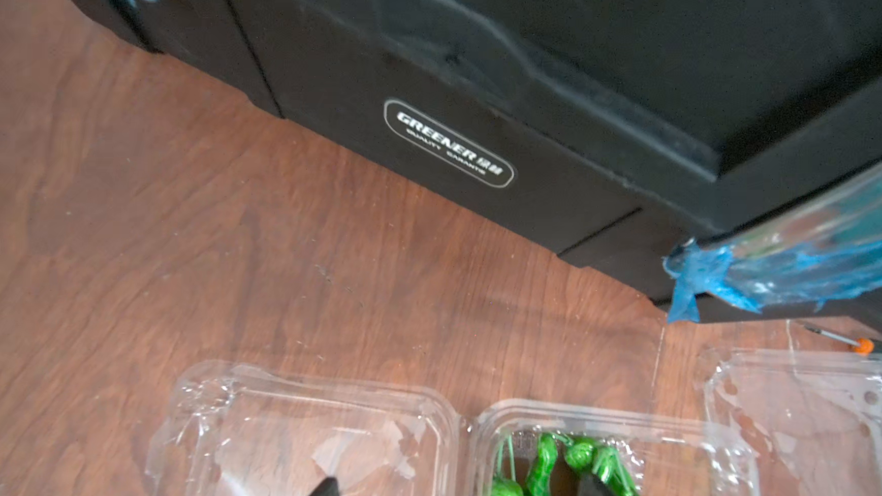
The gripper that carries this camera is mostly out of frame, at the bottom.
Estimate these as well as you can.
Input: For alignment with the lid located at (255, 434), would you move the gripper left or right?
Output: left
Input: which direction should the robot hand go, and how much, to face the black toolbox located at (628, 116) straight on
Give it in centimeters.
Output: right by 4.5 cm, then up by 8.5 cm
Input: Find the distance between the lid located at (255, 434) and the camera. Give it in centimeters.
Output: approximately 16.2 cm
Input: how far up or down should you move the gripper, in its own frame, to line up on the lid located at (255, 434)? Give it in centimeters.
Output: down by 4.3 cm
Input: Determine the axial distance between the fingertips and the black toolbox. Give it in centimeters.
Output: approximately 4.1 cm
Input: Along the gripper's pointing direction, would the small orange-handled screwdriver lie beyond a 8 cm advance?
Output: yep
